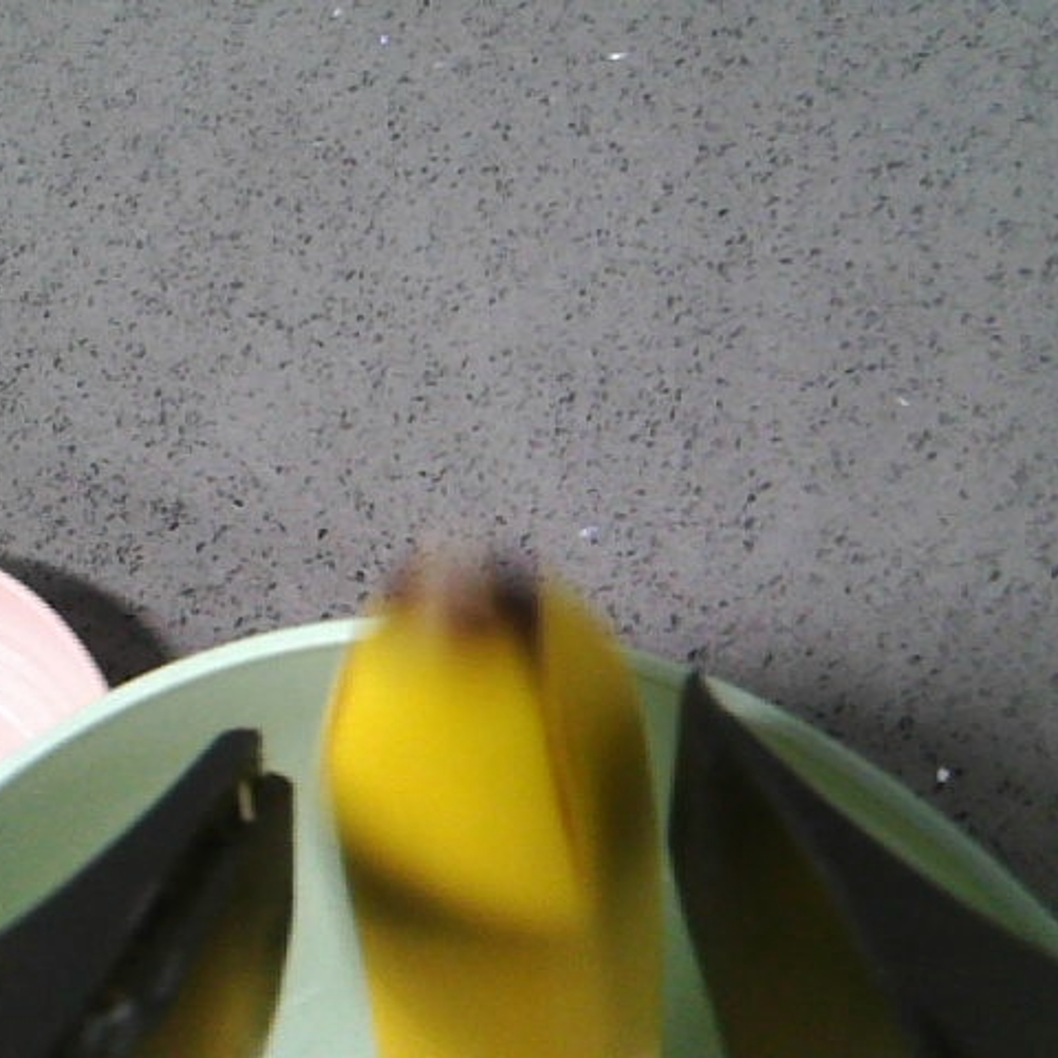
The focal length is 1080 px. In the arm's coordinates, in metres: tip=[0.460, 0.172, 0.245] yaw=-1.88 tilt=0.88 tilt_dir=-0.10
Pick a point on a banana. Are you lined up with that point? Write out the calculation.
Banana: pixel (488, 776)
Going straight down, the gripper lands at: (481, 801)
Gap right in the picture: about 0.001 m
Gap up in the picture: about 0.003 m
Picture right, in the arm's axes = (cos(yaw), sin(yaw)) = (cos(-1.88), sin(-1.88)) = (-0.304, -0.953)
Picture up, in the arm's axes = (-sin(yaw), cos(yaw)) = (0.953, -0.304)
Move = gap right * picture right + gap up * picture up = 0.001 * (-0.304, -0.953) + 0.003 * (0.953, -0.304) = (0.003, -0.002) m
Goal = tip + move = (0.460, 0.172) + (0.003, -0.002) = (0.463, 0.170) m
Distance to move = sqrt(0.003^2 + (-0.002)^2) = 0.004 m
Lined up (within 0.02 m)? 0.004 < 0.02, so yes
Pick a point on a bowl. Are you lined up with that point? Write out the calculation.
Bowl: pixel (56, 803)
Going straight down, the gripper lands at: (481, 801)
Gap right in the picture: about -0.075 m
Gap up in the picture: about 0.013 m
Picture right, in the arm's axes = (cos(yaw), sin(yaw)) = (cos(-1.88), sin(-1.88)) = (-0.304, -0.953)
Picture up, in the arm's axes = (-sin(yaw), cos(yaw)) = (0.953, -0.304)
Move = gap right * picture right + gap up * picture up = -0.075 * (-0.304, -0.953) + 0.013 * (0.953, -0.304) = (0.035, 0.068) m
Goal = tip + move = (0.460, 0.172) + (0.035, 0.068) = (0.495, 0.240) m
Distance to move = sqrt(0.035^2 + 0.068^2) = 0.076 m
Lined up (within 0.02 m)? 0.076 >= 0.02, so no
